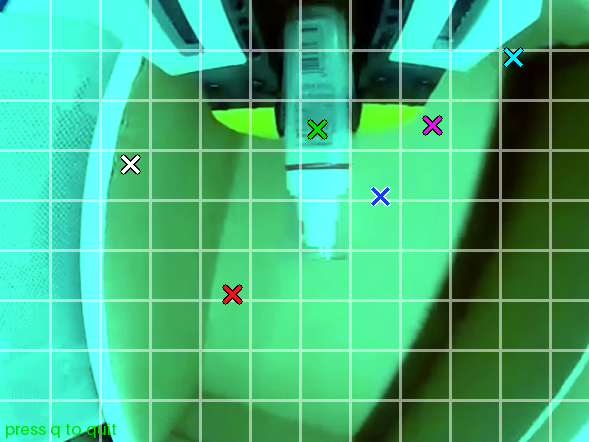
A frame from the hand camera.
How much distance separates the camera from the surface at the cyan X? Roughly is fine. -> Its depth is about 11cm.
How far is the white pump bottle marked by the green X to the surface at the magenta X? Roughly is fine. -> roughly 6cm
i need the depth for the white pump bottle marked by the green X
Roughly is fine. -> I'd estimate 11cm.
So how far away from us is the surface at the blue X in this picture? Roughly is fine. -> About 14cm from the camera.
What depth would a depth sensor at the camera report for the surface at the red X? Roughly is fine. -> Depth: 16cm.
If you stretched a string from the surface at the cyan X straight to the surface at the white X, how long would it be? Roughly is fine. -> I'd say 20cm.
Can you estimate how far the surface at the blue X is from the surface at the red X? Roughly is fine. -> I get 10cm.
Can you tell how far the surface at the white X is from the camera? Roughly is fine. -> Looks like 7cm.
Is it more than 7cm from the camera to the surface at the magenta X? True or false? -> True.
